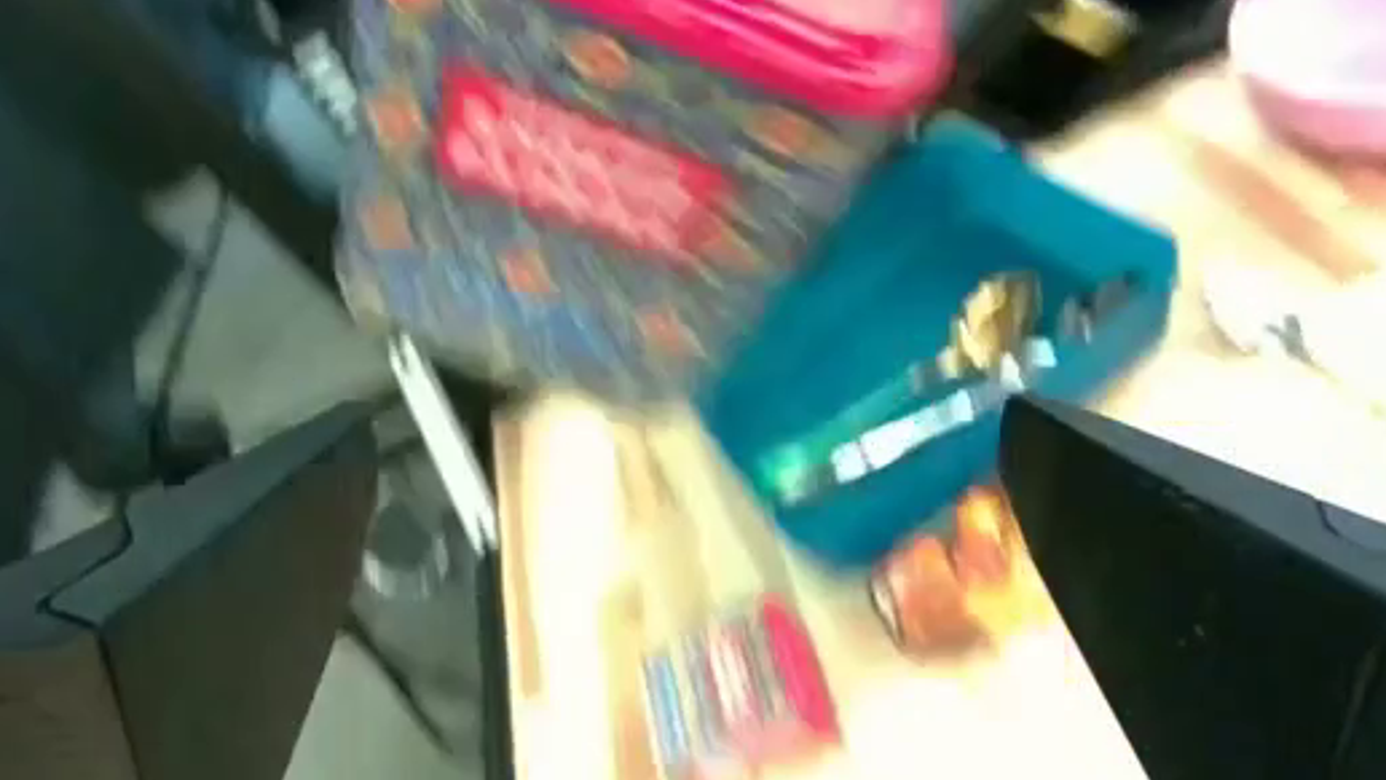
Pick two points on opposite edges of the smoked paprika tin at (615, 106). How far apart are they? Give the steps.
Physical size ≈ 6.3 cm
Endpoints: (360, 98), (912, 117)
Apparent size = √((912 − 360)² + (117 − 98)²) = 552 px
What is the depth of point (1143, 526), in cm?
8.8
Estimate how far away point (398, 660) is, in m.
1.381
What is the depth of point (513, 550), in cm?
60.9
